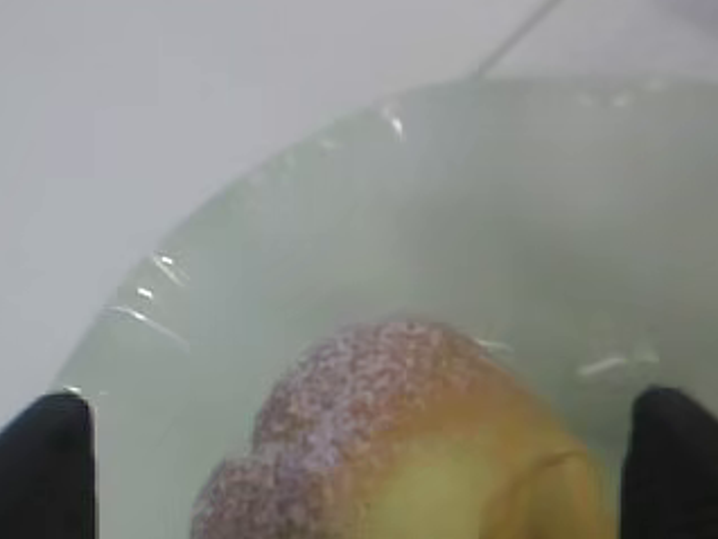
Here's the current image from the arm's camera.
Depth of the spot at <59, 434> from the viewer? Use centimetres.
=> The distance between the lens and the spot at <59, 434> is 10.6 cm.
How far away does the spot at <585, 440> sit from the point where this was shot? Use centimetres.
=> The camera is separated from the spot at <585, 440> by 26.0 cm.
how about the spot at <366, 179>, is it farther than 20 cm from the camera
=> yes
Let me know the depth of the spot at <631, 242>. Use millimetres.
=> The spot at <631, 242> is at a depth of 252 mm.
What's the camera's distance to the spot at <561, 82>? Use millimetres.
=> The distance between the lens and the spot at <561, 82> is 242 mm.
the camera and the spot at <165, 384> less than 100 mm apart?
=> no
